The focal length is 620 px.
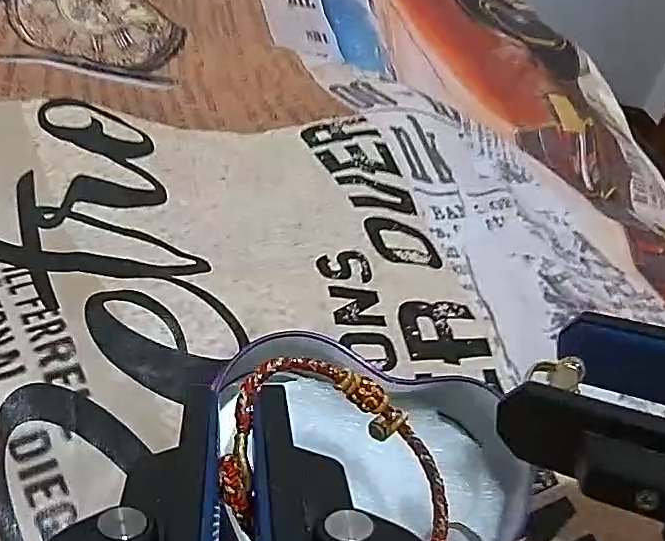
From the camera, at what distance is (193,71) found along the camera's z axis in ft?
1.284

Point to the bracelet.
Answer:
(343, 395)

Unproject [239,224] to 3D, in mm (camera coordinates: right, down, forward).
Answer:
(-40, -20, 264)

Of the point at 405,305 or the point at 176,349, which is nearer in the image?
the point at 176,349

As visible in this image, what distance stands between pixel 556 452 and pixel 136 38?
370 mm

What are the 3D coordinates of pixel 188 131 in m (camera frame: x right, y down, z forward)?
(-0.078, -0.076, 0.324)

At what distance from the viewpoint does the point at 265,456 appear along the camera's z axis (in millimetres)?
100

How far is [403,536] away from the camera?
0.081 metres

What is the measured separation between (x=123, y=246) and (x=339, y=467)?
165mm

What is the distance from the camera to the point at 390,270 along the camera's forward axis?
257 millimetres

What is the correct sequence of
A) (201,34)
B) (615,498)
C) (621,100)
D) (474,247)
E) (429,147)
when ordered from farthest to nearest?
(621,100) → (201,34) → (429,147) → (474,247) → (615,498)

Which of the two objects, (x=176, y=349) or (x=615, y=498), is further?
(x=176, y=349)

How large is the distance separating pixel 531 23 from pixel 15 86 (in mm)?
531

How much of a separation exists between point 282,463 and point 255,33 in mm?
455

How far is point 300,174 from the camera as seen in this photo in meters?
0.299

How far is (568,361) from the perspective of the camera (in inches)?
5.78

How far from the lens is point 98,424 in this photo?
0.174 meters

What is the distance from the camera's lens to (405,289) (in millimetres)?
253
